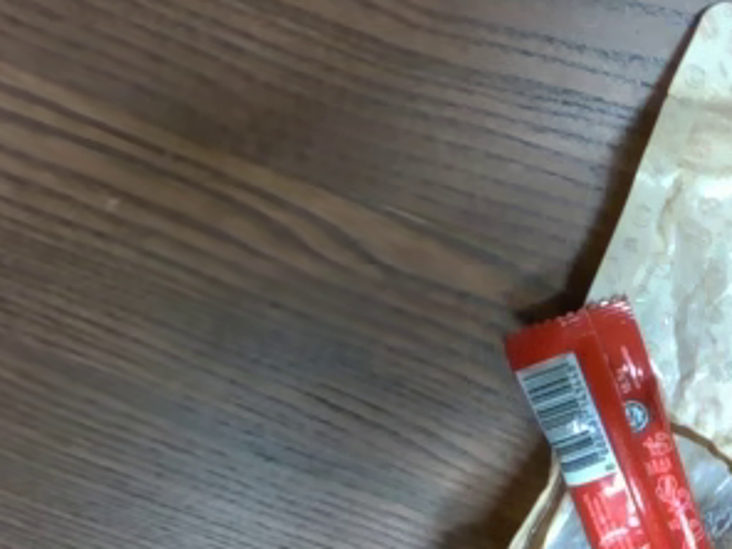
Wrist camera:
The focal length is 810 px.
From the lens, the surface at x=720, y=75 is about 19 cm away.
The surface at x=441, y=77 and the surface at x=379, y=523 differ in depth, and the closer of them is the surface at x=441, y=77.
From the viewpoint of this photo, the surface at x=305, y=315 is 22 cm away.
The distance between the lens and the surface at x=216, y=21 is 21 cm.
